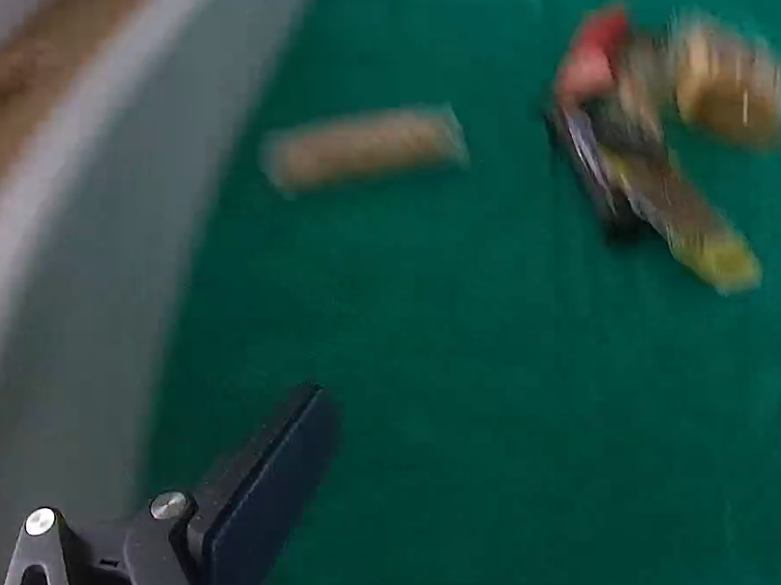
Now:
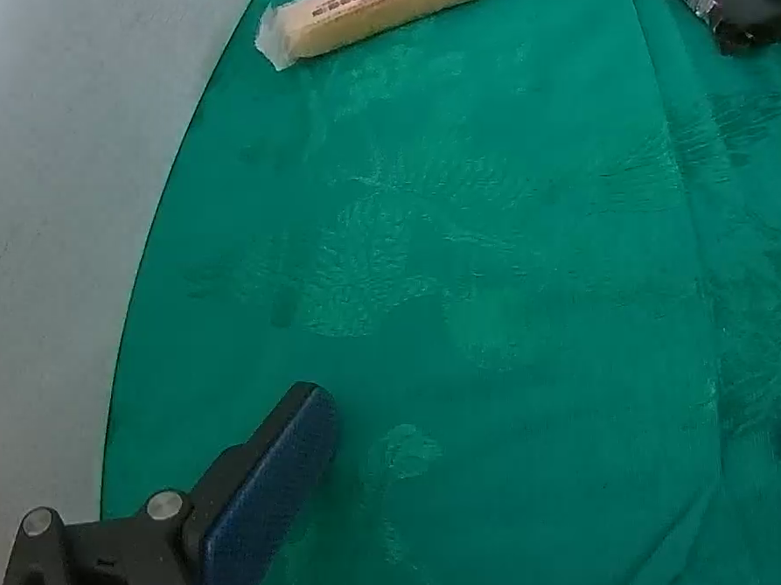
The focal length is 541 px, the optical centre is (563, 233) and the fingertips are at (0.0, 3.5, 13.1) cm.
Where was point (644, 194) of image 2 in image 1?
[533, 357]
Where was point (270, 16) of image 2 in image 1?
[270, 137]
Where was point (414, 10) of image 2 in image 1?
[388, 170]
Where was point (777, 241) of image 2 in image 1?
[614, 403]
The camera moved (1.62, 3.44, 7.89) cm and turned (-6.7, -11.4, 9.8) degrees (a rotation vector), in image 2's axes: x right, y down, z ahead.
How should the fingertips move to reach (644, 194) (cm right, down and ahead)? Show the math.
Match in image 1: (533, 357)
Lens distortion: small
With the camera's turn undone = (533, 357) rotated by (6.7, 11.4, -9.8) degrees = (656, 287)
Shift in y = 287 - 194 = 93 px
Pixels from centre = 287 - 233 = 54 px
Depth = (focal length · move down - pixels from centre · move ahead) / shift = (541 · 3.44 - 54 · 7.89) / 93 = (1861.04 - 426.06) / 93 = 1434.98 / 93 = 15.4 cm
Right of the camera = (x - centre x) · depth / focal length = (644 - 563) · 15.4 / 541 = 2.3 cm
Down from the camera = (y - centre y) · depth / focal length = (194 - 233) · 15.4 / 541 = -1.1 cm
From the fingertips = (right, down, depth) - fingertips = (2.3, -1.1, 15.4) - (0.0, 3.5, 13.1) = (2.3, -4.6, 2.3) cm
Would the fingertips close on that exact spot? no
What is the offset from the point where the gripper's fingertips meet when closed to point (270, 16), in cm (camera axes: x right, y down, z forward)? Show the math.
Match in image 1: (270, 137)
Lens distortion: too large to triangulate
Depth ≈ 18.3 cm
Right of the camera ≈ -11.9 cm
Down from the camera ≈ -8.8 cm
From the fingertips = (right, down, depth) - fingertips = (-11.9, -8.8, 18.3) - (0.0, 3.5, 13.1) = (-11.9, -12.3, 5.2) cm
Would the fingertips close on that exact spot? no
